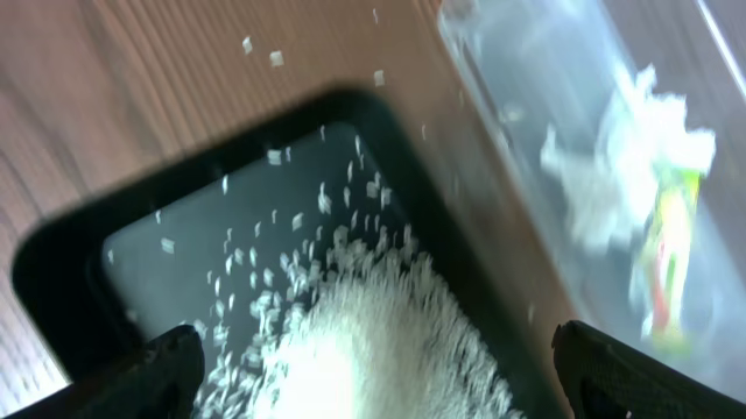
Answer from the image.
In which direction and by how much should the end effector translate sideways to align with the black tray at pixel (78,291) in inches?
Roughly 6.0 inches to the left for the black tray.
The black tray — how far ahead of the fingertips along the approach axis in inches?
3.3 inches along the approach axis.
